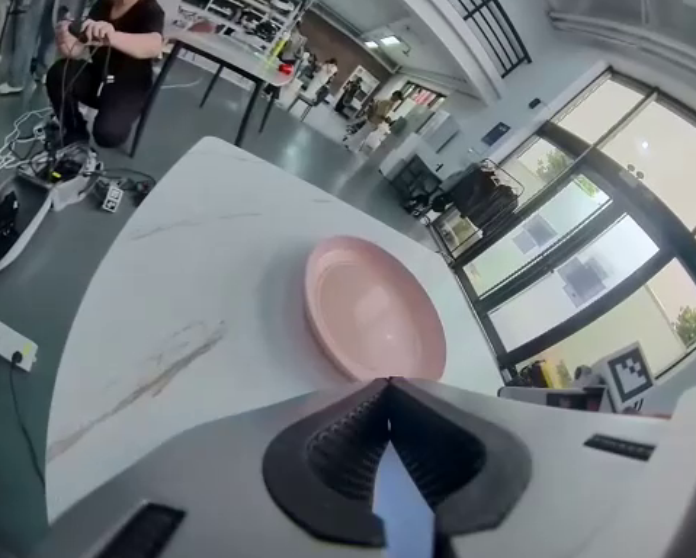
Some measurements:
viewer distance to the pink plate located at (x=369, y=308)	0.33 m
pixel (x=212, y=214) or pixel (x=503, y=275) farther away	Pixel (x=503, y=275)
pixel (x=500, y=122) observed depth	2.56 m
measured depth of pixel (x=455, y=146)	3.27 m
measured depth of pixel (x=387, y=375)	0.27 m
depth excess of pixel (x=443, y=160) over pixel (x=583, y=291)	1.80 m
